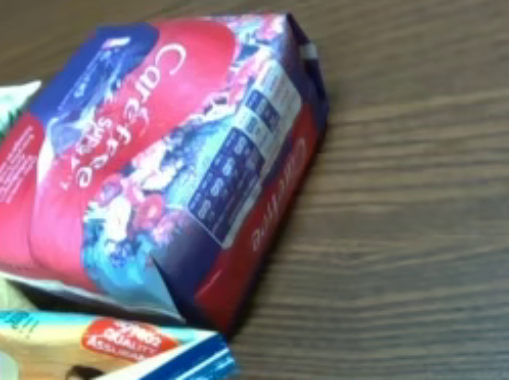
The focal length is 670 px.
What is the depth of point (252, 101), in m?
0.24
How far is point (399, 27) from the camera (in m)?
0.31
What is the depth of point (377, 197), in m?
0.26
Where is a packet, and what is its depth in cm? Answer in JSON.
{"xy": [125, 207], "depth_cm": 23.2}
